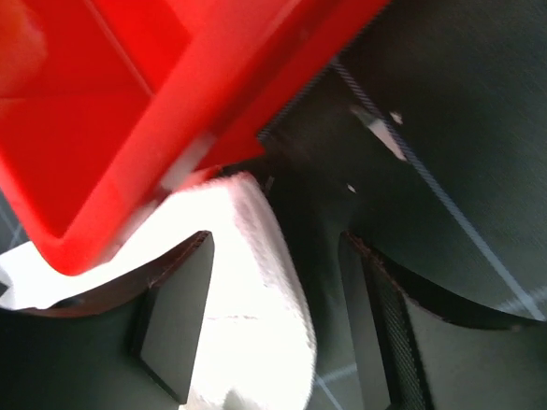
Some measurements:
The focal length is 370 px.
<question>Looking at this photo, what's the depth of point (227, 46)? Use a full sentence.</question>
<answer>In camera coordinates, point (227, 46) has a depth of 6.9 centimeters.</answer>
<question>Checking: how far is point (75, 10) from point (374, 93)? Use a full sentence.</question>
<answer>Between point (75, 10) and point (374, 93), the distance is 15.5 centimeters.</answer>
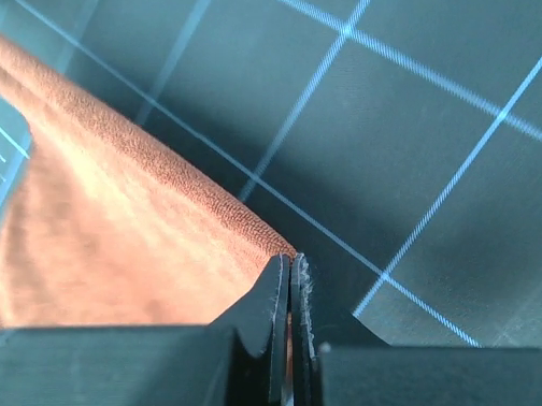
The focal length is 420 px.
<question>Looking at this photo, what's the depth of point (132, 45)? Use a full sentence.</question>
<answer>In camera coordinates, point (132, 45) has a depth of 33.4 centimeters.</answer>
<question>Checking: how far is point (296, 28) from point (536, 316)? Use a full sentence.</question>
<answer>Between point (296, 28) and point (536, 316), the distance is 21.7 centimeters.</answer>
